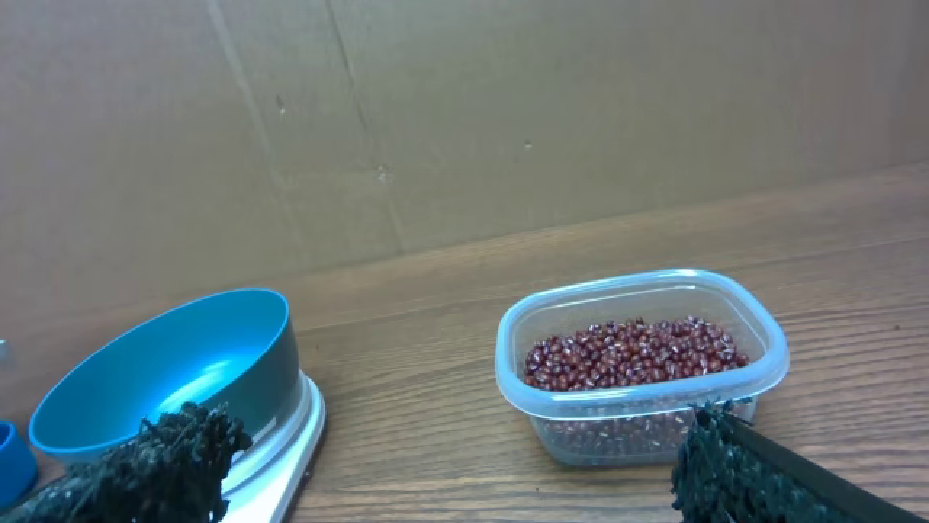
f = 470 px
* **the blue bowl located at 208,355 forward separation from the jaw tips along the gripper's axis:** 0.26 m
* **the white scale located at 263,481 forward separation from the jaw tips along the gripper's axis:** 0.15 m
* **the blue bowl located at 208,355 left/right of gripper:** left
* **alignment offset from the tool axis to the white scale:** 0.13 m to the left; 0.19 m down
